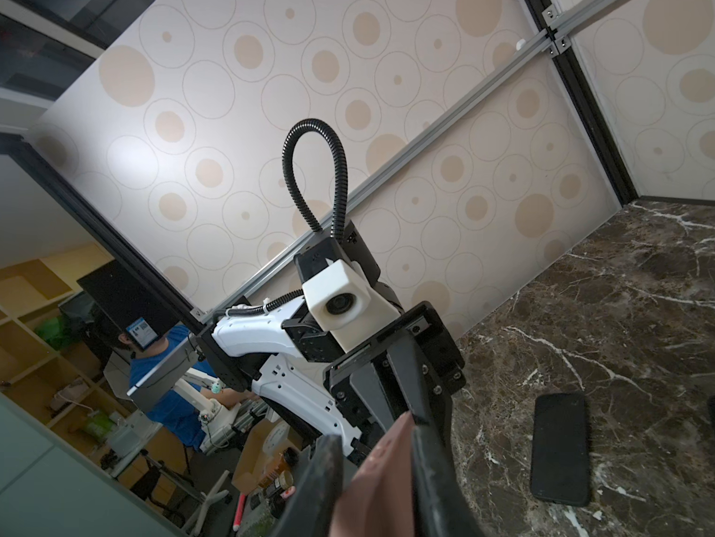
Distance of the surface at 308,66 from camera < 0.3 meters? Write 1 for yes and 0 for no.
0
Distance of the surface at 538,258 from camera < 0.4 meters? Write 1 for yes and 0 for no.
0
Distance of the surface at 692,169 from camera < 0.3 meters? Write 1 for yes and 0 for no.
0
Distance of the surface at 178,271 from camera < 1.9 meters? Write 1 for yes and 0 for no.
1
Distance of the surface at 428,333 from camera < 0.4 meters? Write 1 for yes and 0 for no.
1
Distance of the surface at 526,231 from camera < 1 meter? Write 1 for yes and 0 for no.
1
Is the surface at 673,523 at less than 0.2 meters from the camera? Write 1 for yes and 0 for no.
0
